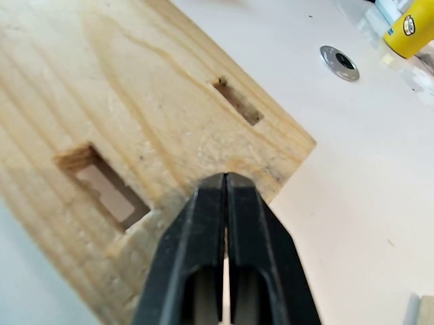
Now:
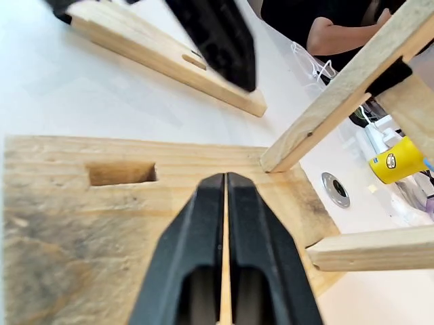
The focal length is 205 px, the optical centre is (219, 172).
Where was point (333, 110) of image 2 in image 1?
out of view
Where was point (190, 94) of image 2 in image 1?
out of view
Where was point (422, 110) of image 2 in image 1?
out of view
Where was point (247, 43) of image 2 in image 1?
out of view
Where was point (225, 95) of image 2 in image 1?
out of view
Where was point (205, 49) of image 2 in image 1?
out of view
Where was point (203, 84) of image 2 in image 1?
out of view
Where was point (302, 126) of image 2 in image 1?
out of view
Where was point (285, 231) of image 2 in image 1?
on the gripper
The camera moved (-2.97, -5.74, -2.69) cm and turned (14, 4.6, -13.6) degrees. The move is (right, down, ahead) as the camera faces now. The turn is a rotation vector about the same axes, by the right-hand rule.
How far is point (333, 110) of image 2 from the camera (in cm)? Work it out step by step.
Match in image 1: out of view, so can't triangulate
Depth by eye ≈ 15.1 cm
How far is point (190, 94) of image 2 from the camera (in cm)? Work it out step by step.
Match in image 1: out of view, so can't triangulate
Depth by eye ≈ 23.6 cm
